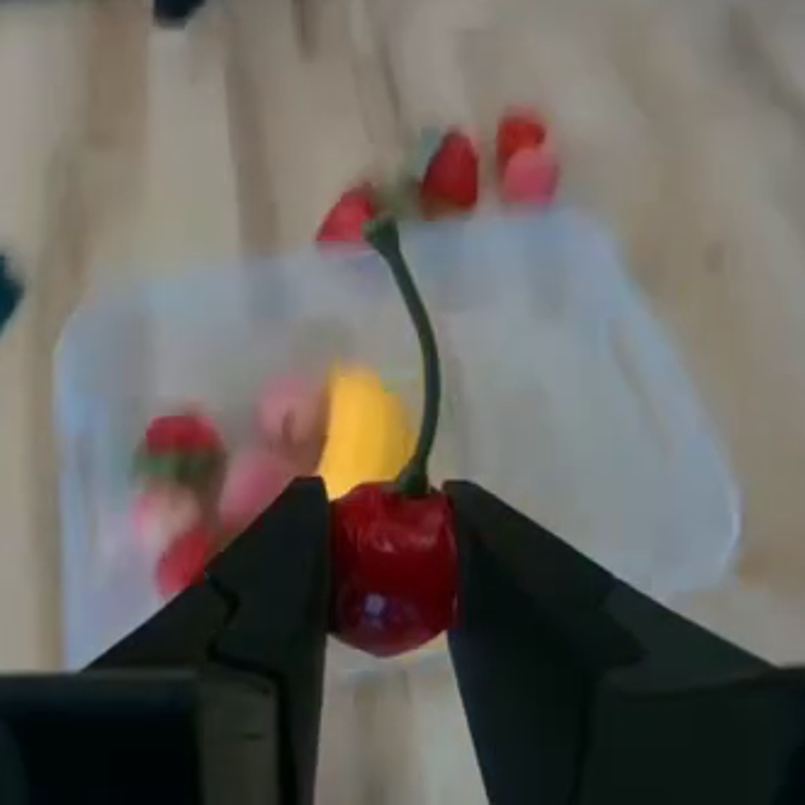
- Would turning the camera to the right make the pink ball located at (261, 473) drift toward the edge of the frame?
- yes
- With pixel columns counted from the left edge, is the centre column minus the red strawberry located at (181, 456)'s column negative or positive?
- positive
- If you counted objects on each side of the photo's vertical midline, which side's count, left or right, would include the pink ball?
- left
